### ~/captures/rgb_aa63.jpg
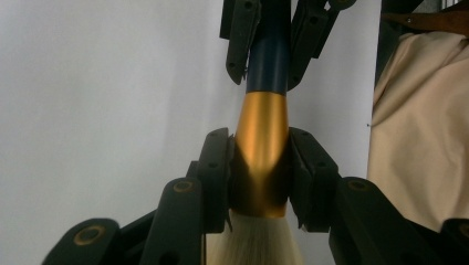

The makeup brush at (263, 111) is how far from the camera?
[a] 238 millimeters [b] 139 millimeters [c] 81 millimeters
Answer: [c] 81 millimeters
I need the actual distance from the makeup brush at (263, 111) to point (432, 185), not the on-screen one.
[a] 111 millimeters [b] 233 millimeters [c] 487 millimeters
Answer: [b] 233 millimeters
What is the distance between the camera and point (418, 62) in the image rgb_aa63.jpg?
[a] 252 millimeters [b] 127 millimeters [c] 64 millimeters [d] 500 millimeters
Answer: [a] 252 millimeters
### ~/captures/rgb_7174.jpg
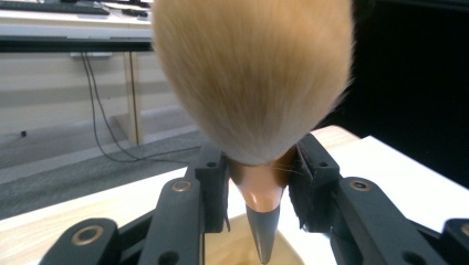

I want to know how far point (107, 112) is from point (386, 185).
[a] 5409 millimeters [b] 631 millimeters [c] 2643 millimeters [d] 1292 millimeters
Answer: [d] 1292 millimeters
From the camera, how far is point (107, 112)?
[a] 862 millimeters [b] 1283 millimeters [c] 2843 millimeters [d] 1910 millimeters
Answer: [b] 1283 millimeters
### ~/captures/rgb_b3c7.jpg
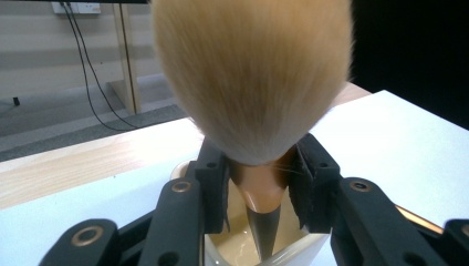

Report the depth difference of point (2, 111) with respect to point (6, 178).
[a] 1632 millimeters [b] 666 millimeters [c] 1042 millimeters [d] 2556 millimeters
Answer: [c] 1042 millimeters
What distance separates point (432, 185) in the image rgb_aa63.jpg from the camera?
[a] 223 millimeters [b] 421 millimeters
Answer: [a] 223 millimeters
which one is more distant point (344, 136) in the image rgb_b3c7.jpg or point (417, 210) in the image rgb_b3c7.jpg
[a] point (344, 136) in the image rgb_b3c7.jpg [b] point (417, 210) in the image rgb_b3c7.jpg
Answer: [a] point (344, 136) in the image rgb_b3c7.jpg
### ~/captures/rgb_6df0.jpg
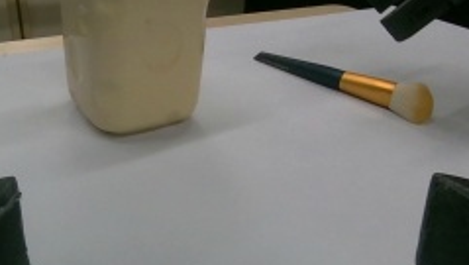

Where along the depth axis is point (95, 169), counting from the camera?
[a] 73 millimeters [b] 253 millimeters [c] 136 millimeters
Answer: [b] 253 millimeters
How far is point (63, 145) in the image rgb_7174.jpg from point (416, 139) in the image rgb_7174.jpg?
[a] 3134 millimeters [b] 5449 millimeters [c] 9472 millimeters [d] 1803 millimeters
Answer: [d] 1803 millimeters
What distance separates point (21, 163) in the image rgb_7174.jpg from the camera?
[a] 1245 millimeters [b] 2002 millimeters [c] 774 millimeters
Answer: [a] 1245 millimeters
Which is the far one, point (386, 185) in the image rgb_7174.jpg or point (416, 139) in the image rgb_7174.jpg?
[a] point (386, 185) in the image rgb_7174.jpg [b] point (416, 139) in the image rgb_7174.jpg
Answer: [b] point (416, 139) in the image rgb_7174.jpg
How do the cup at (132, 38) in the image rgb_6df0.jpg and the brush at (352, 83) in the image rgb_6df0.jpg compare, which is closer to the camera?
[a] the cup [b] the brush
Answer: [a] the cup
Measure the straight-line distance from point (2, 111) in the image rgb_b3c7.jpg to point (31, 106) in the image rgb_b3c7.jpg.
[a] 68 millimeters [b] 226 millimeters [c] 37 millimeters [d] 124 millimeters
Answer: [d] 124 millimeters
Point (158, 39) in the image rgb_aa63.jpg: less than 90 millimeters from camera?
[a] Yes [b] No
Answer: [b] No
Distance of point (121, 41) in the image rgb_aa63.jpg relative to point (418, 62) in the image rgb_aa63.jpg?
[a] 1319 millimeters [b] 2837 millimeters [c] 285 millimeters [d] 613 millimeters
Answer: [c] 285 millimeters
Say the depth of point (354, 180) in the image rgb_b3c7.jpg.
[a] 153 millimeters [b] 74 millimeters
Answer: [b] 74 millimeters
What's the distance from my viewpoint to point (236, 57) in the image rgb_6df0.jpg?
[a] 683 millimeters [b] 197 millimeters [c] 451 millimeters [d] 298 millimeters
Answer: [c] 451 millimeters
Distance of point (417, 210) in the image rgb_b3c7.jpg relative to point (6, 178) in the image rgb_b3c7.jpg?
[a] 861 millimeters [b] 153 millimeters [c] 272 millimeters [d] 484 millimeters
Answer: [d] 484 millimeters
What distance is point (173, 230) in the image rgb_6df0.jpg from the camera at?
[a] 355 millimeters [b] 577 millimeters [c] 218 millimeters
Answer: [c] 218 millimeters
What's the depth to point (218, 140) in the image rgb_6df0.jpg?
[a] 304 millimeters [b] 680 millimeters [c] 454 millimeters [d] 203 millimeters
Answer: [a] 304 millimeters
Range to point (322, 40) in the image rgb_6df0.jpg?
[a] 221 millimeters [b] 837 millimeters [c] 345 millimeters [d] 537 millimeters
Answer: [d] 537 millimeters
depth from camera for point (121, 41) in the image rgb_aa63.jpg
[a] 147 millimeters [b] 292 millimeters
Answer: [a] 147 millimeters
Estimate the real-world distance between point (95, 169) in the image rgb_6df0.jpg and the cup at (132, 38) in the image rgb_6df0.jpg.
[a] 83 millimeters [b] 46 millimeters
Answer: [a] 83 millimeters
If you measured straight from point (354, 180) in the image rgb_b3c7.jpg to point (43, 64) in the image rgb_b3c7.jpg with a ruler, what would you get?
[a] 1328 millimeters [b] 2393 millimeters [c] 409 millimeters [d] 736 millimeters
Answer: [a] 1328 millimeters
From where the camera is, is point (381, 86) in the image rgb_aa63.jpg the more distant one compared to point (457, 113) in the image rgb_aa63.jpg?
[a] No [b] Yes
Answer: [b] Yes
